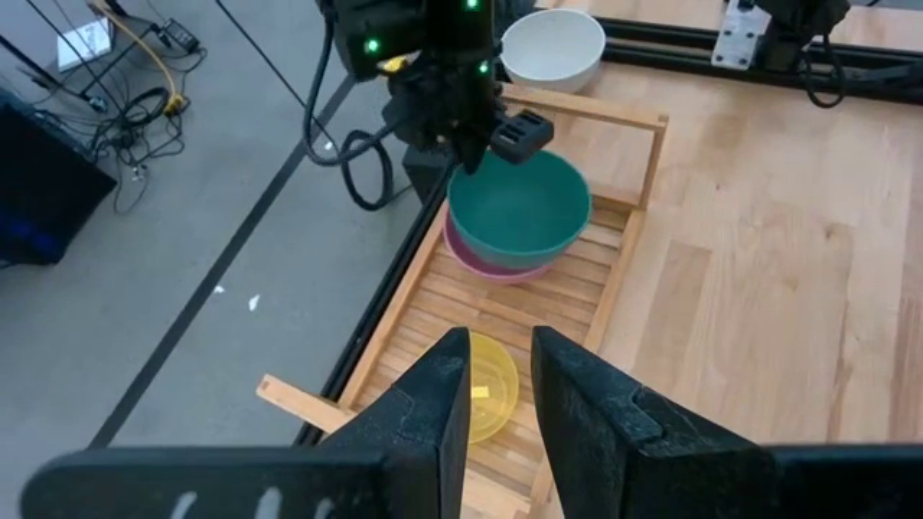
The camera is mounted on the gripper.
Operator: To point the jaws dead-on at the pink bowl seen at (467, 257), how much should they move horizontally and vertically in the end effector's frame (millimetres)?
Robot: left 9 millimeters, then down 119 millimeters
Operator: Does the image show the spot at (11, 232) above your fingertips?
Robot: yes
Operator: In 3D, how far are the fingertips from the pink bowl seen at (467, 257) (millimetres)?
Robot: 425 millimeters
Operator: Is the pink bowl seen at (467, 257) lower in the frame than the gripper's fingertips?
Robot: no
